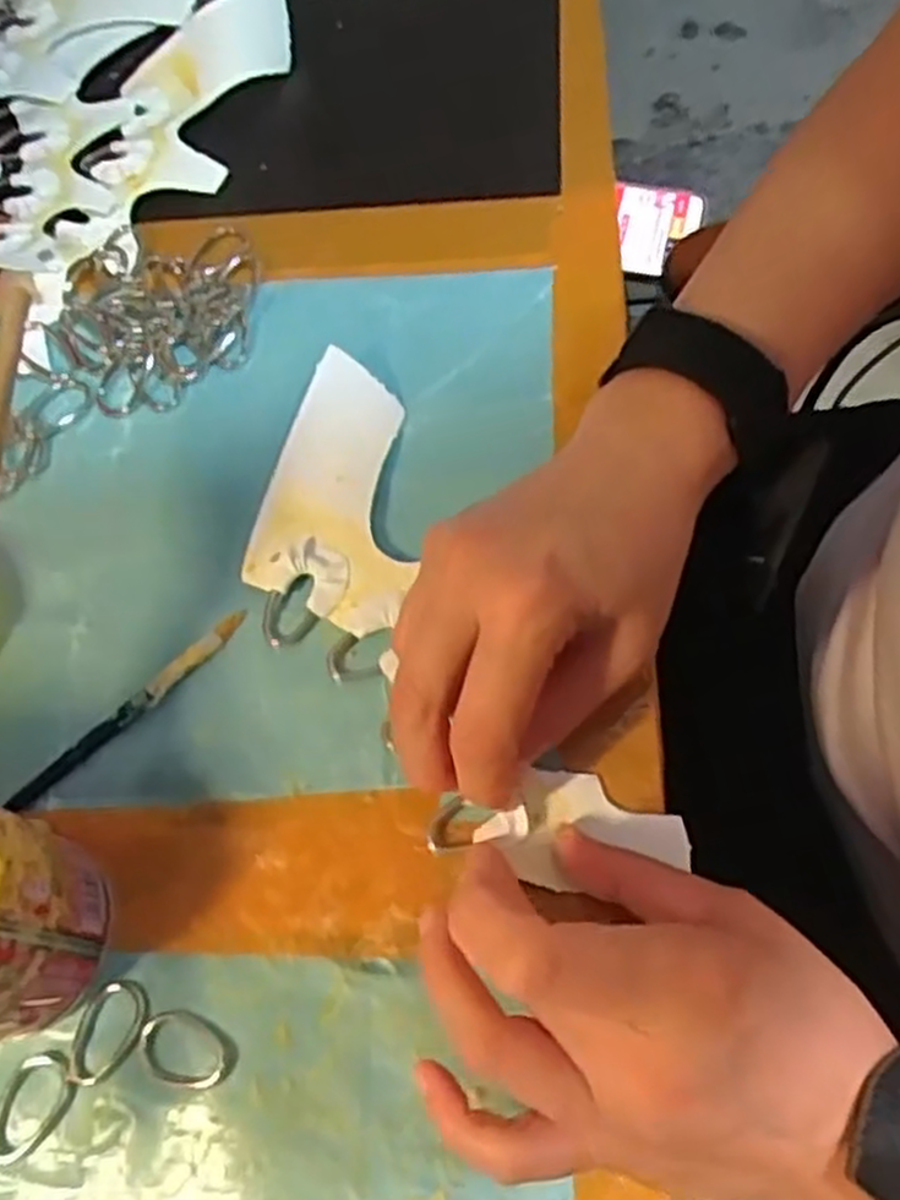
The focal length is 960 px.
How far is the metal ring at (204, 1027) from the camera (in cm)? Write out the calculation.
Endpoints: (141, 1049), (238, 1050)
True size ≈ 2.9 cm
Size in pixels = sqrt((238 - 141)^2 + (1050 - 1049)^2) = 97 px
Distance from the camera = focal length * true size / size in pixels = 960 * 2.9 / 97 = 28.7 cm
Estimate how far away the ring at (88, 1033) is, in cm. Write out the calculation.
Endpoints: (140, 983), (77, 1082)
True size ≈ 3.5 cm
Size in pixels = sqrt((140 - 77)^2 + (1082 - 983)^2) = 117 px
Distance from the camera = focal length * true size / size in pixels = 960 * 3.5 / 117 = 28.7 cm
